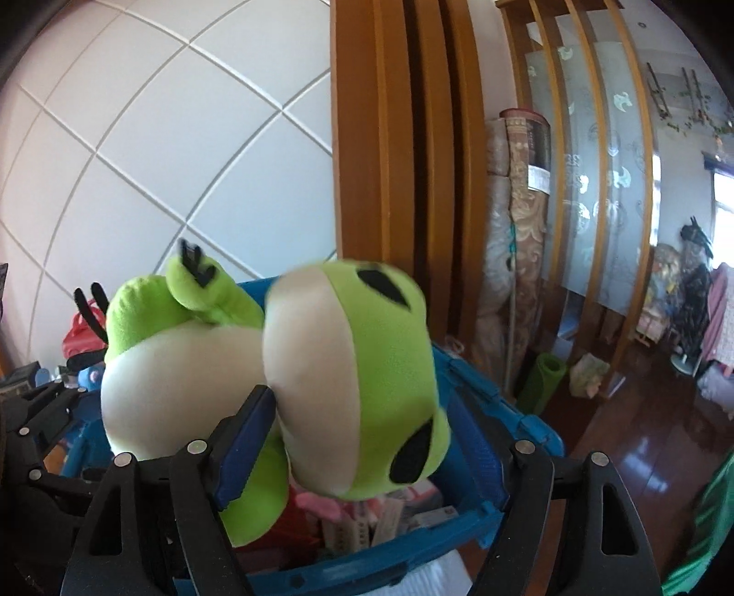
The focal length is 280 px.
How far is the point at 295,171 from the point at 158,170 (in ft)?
1.40

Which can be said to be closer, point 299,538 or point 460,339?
point 299,538

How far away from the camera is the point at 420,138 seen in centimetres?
74.8

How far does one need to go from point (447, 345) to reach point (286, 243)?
0.71m

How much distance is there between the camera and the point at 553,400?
1.13 m

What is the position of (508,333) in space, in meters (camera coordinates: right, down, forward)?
(0.678, 0.105, 1.159)

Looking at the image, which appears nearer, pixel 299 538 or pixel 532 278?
pixel 299 538

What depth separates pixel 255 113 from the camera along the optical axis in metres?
0.66

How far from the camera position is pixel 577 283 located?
106.5cm

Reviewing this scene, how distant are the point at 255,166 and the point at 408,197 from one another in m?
0.47

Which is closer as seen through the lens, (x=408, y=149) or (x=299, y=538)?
(x=299, y=538)

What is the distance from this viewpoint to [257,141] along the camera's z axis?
695mm

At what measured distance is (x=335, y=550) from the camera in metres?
0.22

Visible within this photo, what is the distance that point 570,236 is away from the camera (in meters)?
1.02

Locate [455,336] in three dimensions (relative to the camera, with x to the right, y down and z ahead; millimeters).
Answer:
(381, 101, 1084)

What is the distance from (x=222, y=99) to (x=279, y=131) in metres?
0.22

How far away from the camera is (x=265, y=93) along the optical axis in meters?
0.64
